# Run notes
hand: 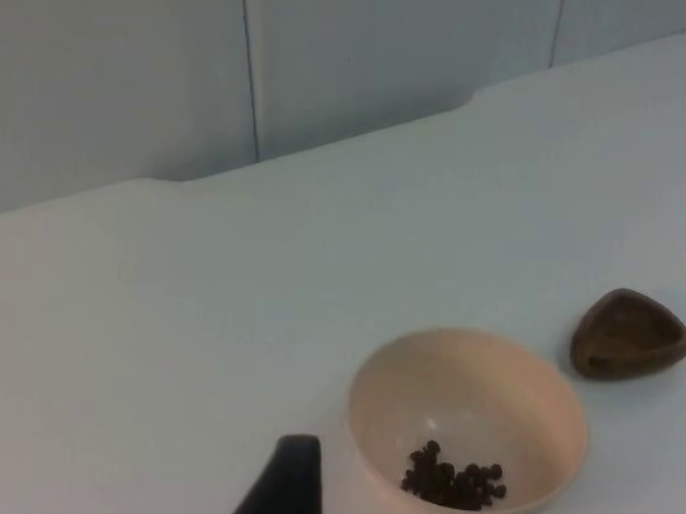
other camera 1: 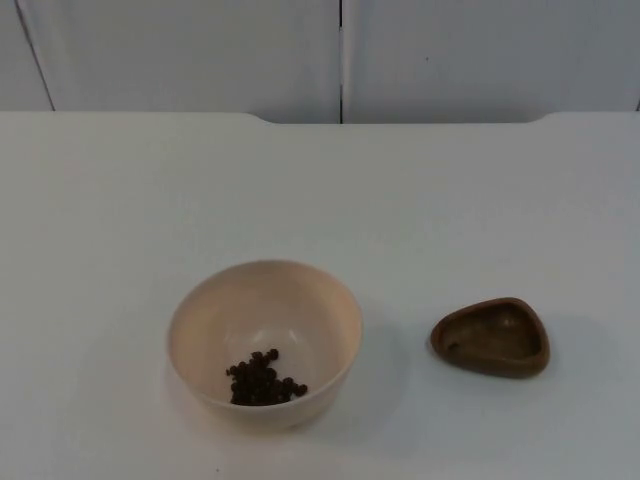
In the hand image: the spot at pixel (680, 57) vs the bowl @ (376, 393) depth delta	52.1 cm
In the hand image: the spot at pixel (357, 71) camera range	83.7 cm
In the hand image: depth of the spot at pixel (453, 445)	53.3 cm
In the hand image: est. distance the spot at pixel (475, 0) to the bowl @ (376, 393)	52.0 cm
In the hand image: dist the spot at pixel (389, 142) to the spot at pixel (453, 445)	41.2 cm
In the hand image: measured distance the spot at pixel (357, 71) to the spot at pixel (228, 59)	15.3 cm
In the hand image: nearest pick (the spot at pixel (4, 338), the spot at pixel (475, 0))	The spot at pixel (4, 338)
